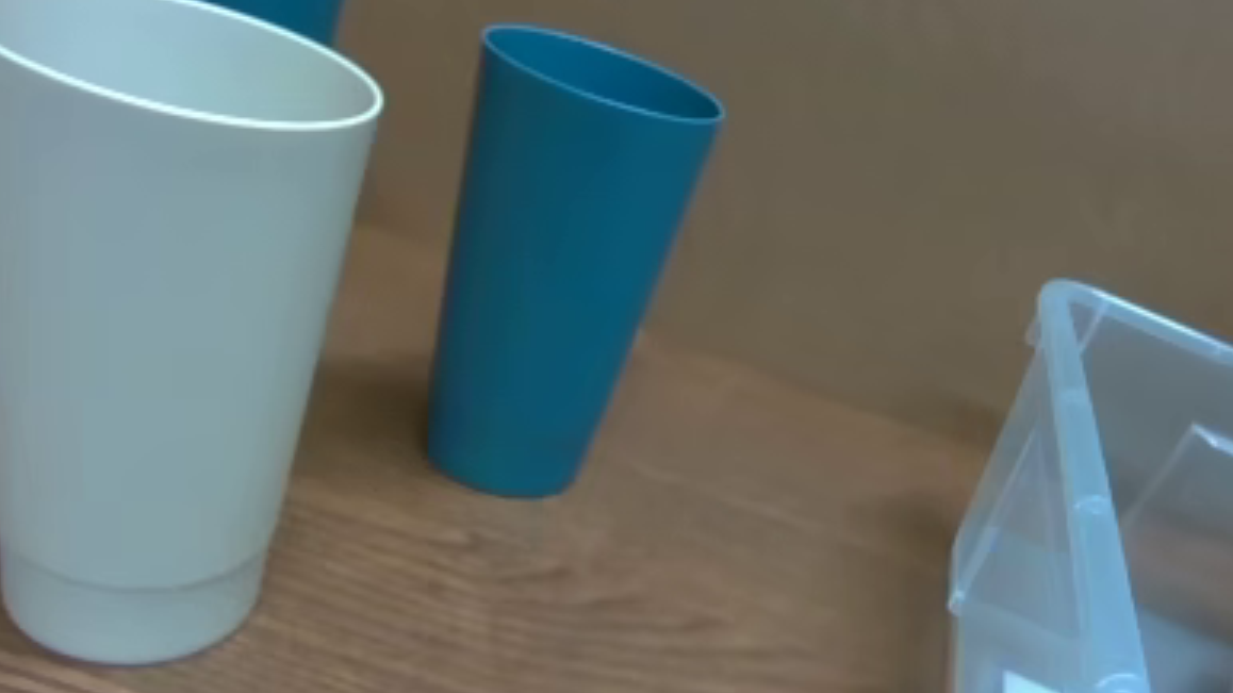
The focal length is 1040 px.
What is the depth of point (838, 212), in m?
0.574
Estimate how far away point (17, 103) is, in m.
0.200
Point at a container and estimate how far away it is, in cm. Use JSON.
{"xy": [1193, 474], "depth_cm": 48.9}
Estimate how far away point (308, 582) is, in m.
0.342
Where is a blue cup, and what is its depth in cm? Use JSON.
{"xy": [595, 126], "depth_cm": 33.7}
